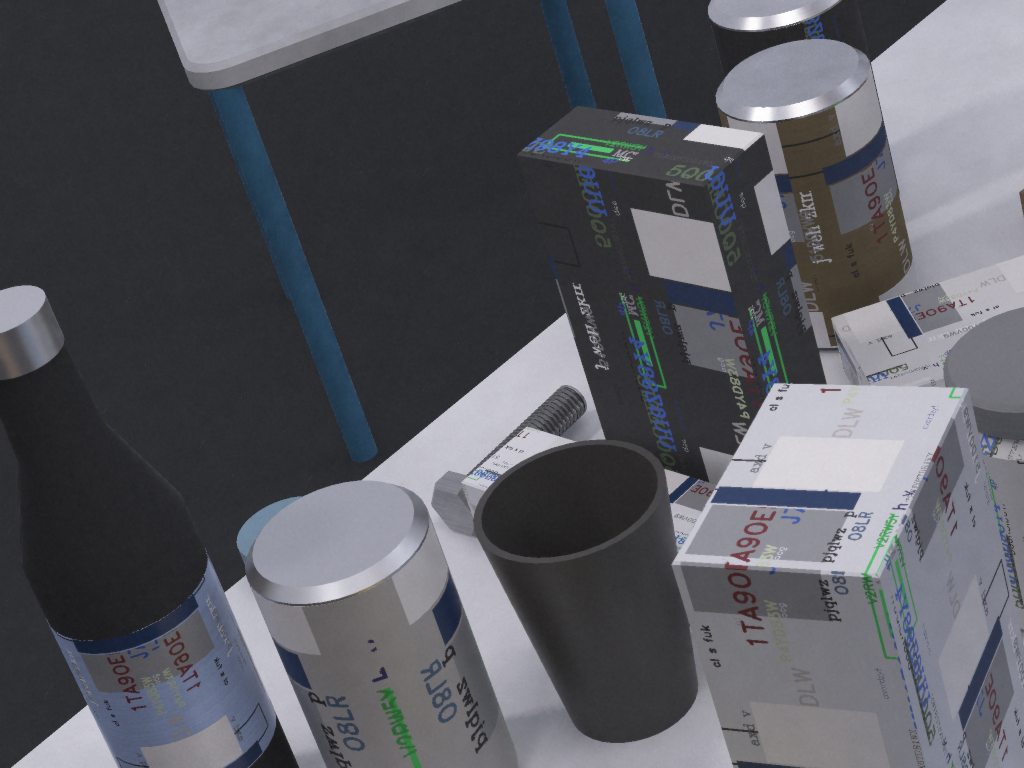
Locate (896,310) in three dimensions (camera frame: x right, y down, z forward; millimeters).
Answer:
(161, -31, 1036)

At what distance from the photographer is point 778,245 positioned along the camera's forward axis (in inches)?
35.85

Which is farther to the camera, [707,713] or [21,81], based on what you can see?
[21,81]

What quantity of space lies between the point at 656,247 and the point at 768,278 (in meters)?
0.043

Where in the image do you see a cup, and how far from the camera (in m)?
[599, 594], 0.855 m

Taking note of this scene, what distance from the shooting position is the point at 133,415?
8.912 ft

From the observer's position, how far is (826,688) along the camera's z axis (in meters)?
0.718

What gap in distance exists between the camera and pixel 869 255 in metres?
1.049

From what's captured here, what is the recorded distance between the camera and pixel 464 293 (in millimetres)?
2738

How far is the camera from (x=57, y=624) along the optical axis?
0.848 m

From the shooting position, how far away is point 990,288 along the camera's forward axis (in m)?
1.031

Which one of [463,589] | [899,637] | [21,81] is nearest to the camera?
[899,637]

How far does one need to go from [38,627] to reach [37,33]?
5.136 ft

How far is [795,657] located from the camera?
28.18 inches

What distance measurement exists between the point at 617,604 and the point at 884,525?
0.177m

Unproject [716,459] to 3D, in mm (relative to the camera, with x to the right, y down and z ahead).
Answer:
(79, 29, 960)

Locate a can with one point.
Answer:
(827, 172)

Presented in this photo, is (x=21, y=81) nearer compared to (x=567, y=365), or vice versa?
(x=567, y=365)

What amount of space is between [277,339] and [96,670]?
192.6 cm
